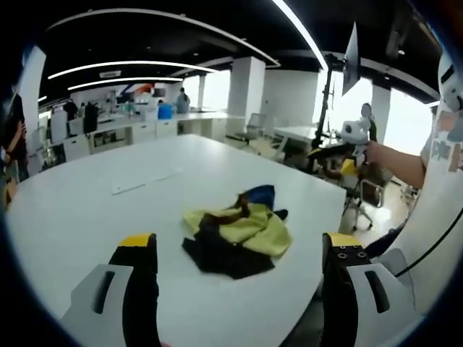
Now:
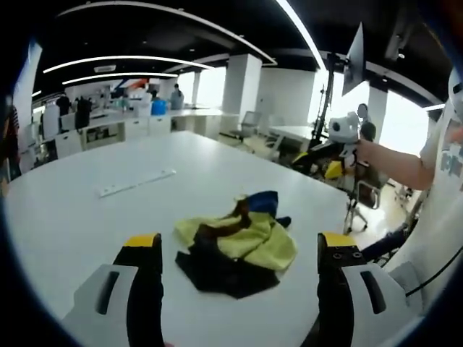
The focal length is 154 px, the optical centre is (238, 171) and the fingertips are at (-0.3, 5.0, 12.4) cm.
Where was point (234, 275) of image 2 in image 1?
[233, 259]
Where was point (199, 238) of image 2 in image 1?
[203, 225]
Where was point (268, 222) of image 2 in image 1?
[265, 213]
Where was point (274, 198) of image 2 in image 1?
[271, 191]
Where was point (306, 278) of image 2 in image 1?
[300, 264]
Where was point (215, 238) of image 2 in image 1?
[218, 226]
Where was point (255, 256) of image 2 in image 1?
[253, 243]
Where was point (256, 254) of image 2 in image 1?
[254, 241]
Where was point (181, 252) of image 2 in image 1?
[187, 238]
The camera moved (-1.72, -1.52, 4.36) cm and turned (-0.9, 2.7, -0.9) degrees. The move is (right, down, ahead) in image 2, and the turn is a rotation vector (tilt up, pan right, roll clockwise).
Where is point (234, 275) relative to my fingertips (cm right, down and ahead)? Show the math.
Match in image 1: (233, 259)
Lens distortion: too large to triangulate
Estimated depth ≈ 21.8 cm
Right of the camera ≈ -0.7 cm
Down from the camera ≈ 17.8 cm
Offset = (right, down, depth) - fingertips = (-0.7, 17.8, 21.8) - (-0.3, 5.0, 12.4) = (-0.4, 12.8, 9.4) cm
Between the fingers? no
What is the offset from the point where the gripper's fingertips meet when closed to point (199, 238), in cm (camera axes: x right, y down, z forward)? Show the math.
Match in image 1: (203, 225)
Lens distortion: too large to triangulate
Estimated depth ≈ 25.4 cm
Right of the camera ≈ -7.0 cm
Down from the camera ≈ 12.3 cm
Offset = (right, down, depth) - fingertips = (-7.0, 12.3, 25.4) - (-0.3, 5.0, 12.4) = (-6.7, 7.3, 13.0) cm
Between the fingers? no
